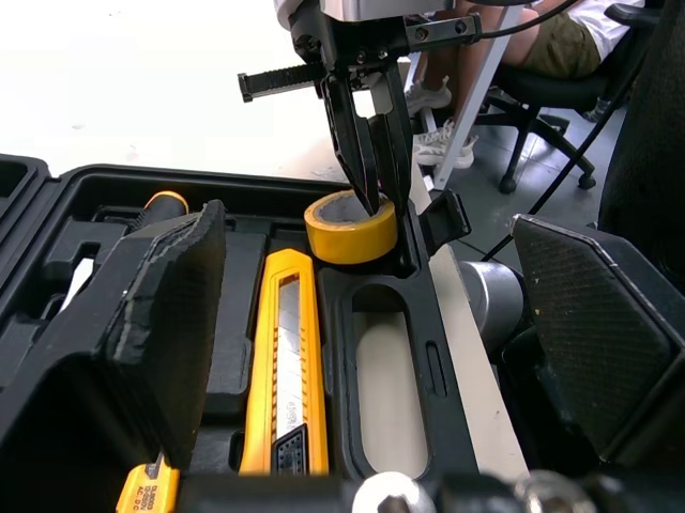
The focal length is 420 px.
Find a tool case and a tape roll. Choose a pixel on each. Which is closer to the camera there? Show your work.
Tool case: pixel (434, 354), depth ≈ 17.8 cm
Tape roll: pixel (343, 234), depth ≈ 20.5 cm
Compare the depths: 17.8 < 20.5
Closer: tool case
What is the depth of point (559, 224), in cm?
8.6
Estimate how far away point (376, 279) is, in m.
0.203
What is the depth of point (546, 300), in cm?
8.5
